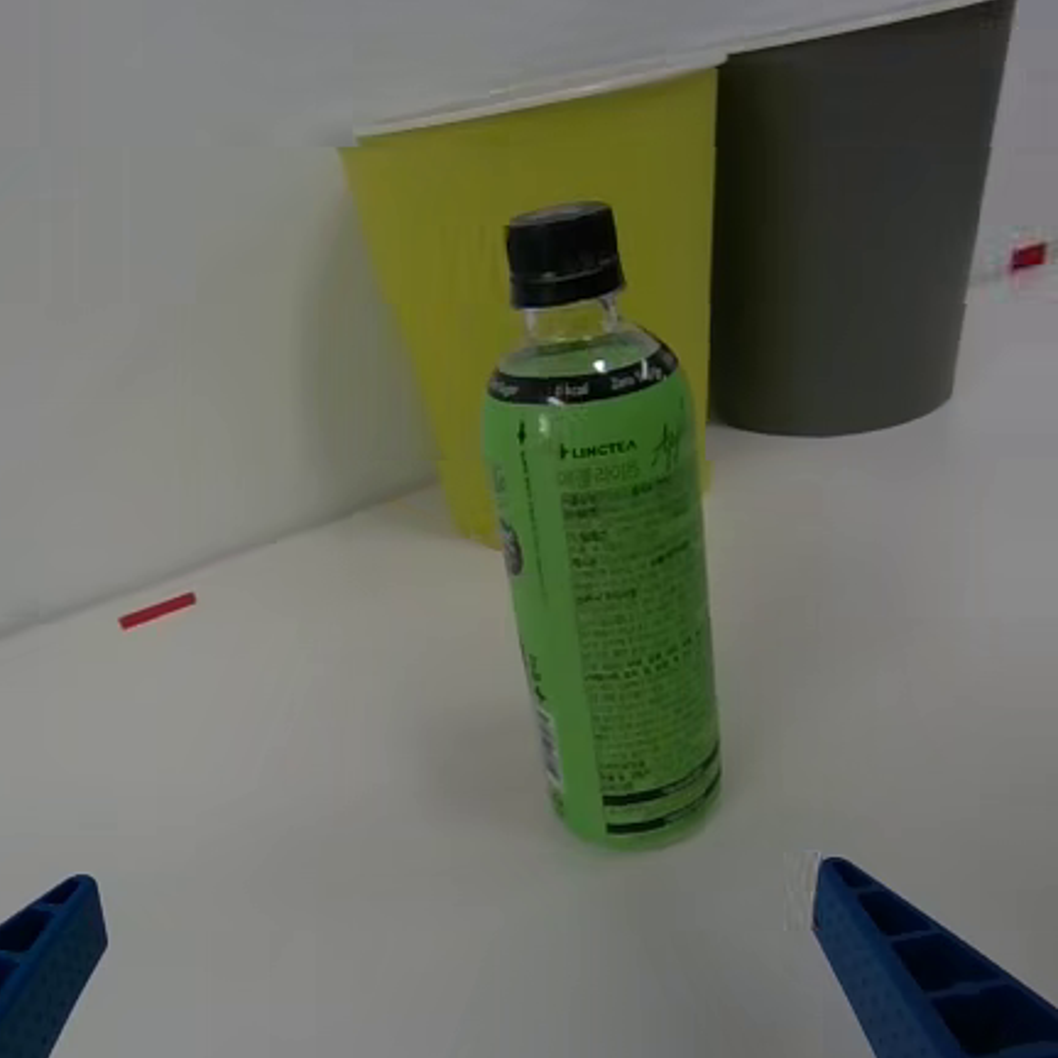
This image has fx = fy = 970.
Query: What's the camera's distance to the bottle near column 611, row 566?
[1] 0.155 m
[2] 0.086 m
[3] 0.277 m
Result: 3
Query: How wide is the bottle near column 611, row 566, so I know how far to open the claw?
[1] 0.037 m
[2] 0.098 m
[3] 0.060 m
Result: 3
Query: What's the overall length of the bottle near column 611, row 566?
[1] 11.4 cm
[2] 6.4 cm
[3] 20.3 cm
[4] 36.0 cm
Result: 3
